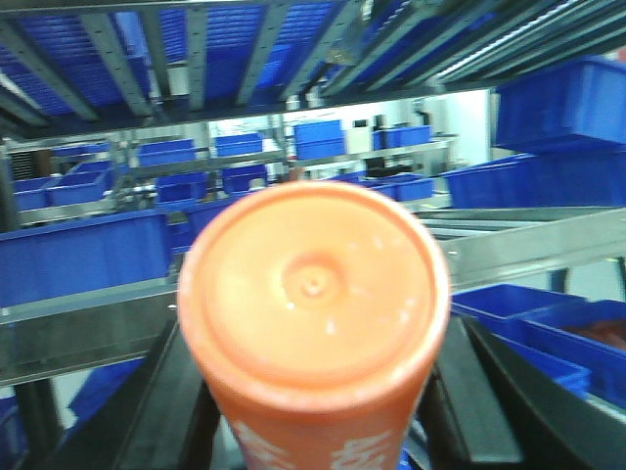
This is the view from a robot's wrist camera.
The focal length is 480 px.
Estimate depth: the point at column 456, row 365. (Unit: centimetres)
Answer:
I'd say 9.4 cm.
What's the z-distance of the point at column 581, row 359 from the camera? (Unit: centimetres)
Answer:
Around 169.3 cm.
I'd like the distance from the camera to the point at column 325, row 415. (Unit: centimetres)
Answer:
Depth: 7.2 cm.
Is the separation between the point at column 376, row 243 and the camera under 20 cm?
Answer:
yes
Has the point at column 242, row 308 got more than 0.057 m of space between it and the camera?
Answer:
yes
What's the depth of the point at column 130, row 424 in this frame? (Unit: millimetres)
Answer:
Depth: 80 mm.
